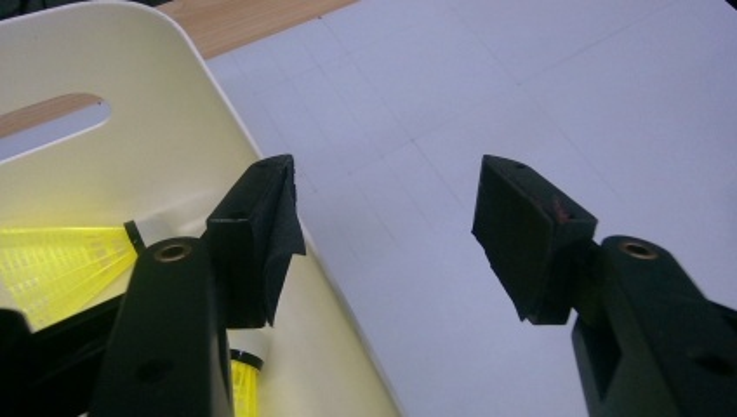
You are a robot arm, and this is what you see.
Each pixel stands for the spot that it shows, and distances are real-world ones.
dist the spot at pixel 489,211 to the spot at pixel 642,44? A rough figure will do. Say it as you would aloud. sixteen inches
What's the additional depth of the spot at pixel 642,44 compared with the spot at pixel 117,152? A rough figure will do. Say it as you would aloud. seven inches
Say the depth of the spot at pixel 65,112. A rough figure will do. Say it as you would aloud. eleven inches
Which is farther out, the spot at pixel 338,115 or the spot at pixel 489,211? the spot at pixel 338,115
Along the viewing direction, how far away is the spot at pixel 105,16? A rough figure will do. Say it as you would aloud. six inches
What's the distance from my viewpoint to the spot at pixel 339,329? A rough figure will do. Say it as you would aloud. ten inches
